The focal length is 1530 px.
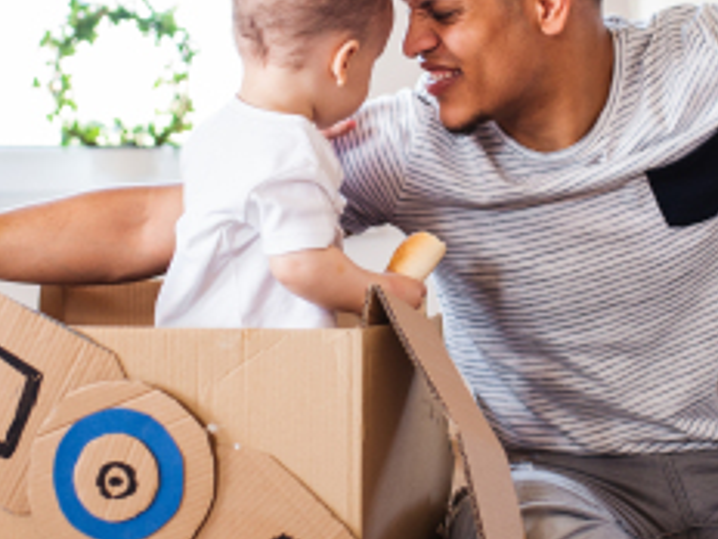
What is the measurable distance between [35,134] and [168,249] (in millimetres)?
1791

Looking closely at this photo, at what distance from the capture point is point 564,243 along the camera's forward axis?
56.2 inches

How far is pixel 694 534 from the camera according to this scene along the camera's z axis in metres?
1.41

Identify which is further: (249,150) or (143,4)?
(143,4)

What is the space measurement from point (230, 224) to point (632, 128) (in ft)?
1.28

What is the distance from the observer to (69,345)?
1158 mm

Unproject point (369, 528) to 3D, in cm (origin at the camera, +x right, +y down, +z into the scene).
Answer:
(1, 20, 116)

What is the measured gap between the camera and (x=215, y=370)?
1158mm

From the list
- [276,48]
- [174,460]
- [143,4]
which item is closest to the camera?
[174,460]

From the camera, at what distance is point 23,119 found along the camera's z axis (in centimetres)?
317

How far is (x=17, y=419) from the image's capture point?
1160 mm

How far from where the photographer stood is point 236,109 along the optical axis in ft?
4.61

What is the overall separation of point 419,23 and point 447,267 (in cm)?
24

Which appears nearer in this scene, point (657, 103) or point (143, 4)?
point (657, 103)

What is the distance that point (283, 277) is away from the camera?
1.31 metres

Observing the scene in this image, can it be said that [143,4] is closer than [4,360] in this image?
No

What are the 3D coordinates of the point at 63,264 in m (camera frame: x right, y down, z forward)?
(-0.28, 0.00, 1.47)

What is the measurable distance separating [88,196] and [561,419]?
51cm

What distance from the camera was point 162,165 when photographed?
3157 millimetres

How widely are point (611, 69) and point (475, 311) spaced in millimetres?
272

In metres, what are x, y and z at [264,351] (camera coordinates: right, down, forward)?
(-0.07, 0.06, 1.15)

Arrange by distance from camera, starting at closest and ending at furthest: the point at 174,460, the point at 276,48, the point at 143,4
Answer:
the point at 174,460, the point at 276,48, the point at 143,4

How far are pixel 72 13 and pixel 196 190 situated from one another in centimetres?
180
